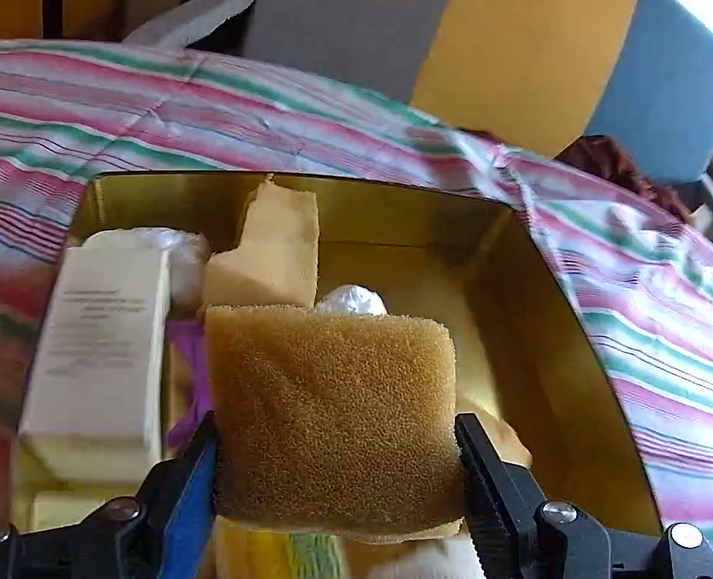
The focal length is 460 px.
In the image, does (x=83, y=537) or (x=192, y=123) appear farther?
(x=192, y=123)

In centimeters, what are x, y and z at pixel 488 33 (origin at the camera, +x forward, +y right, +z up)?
(78.5, 26.9, 51.3)

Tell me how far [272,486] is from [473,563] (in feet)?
0.322

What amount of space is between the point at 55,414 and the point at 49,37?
1098 mm

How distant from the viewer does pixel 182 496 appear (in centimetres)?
7.6

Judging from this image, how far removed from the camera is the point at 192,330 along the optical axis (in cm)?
20.0

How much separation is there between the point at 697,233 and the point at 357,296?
1.763 ft

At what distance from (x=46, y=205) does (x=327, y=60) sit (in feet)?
2.441

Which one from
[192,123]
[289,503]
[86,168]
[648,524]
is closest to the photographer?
[289,503]

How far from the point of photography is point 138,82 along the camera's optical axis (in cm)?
38.5

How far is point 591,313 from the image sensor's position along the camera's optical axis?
1.125ft

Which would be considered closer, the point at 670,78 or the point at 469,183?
the point at 469,183

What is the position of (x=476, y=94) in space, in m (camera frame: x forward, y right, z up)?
(0.863, 0.250, 0.403)

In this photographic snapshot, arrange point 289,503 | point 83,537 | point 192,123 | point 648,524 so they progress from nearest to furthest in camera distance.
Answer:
point 83,537 → point 289,503 → point 648,524 → point 192,123

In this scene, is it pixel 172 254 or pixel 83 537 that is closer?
pixel 83 537

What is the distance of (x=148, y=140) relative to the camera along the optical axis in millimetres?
332

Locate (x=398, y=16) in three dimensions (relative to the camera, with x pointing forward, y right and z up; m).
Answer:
(0.790, 0.087, 0.542)

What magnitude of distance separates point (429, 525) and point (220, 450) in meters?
0.051

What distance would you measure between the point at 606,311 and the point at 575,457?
159mm

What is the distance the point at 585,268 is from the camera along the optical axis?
381 mm

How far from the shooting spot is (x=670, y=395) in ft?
1.017

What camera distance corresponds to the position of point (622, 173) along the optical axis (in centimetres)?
64.7

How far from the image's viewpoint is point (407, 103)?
35.21 inches
